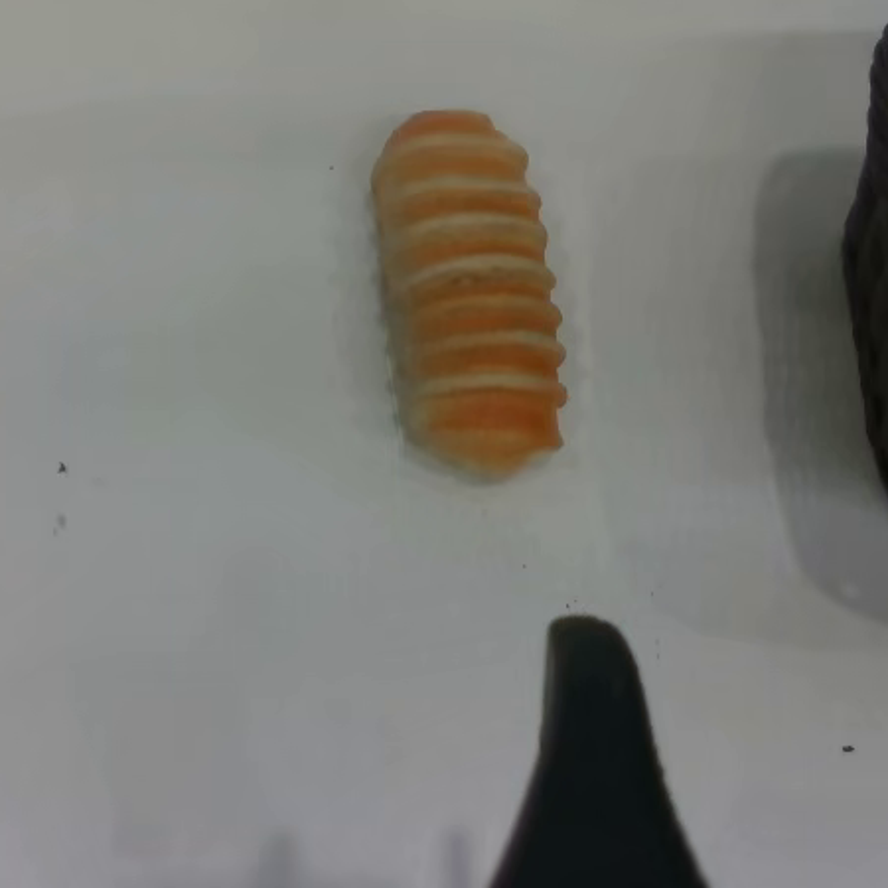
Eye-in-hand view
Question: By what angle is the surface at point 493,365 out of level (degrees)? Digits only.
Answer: 5

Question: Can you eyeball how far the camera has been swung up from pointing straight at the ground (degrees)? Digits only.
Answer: 20

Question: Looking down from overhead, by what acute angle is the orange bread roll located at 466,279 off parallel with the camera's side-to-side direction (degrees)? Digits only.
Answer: 83

